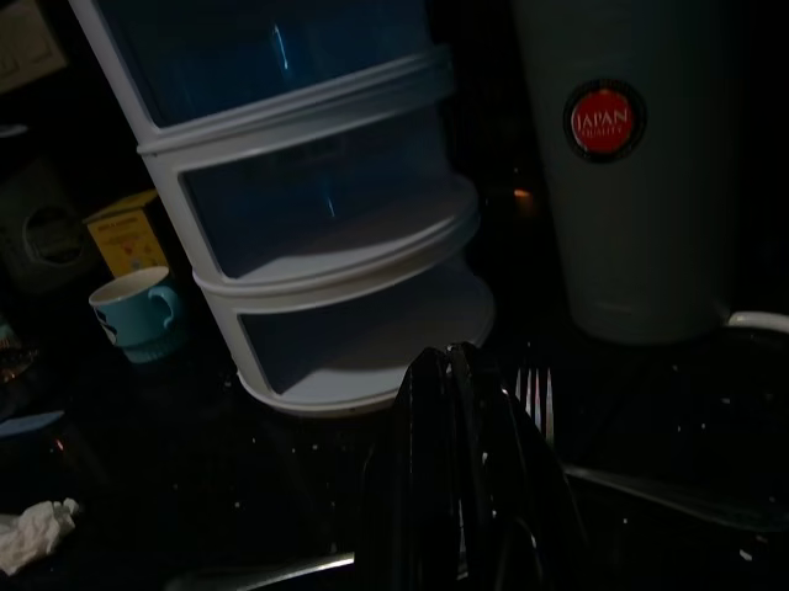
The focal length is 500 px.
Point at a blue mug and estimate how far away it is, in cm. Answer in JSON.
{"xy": [137, 313], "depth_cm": 48.9}
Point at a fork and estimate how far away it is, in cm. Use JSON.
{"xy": [536, 398], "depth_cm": 30.5}
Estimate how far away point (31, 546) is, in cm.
30.2
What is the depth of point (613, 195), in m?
0.304
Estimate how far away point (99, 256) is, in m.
0.566
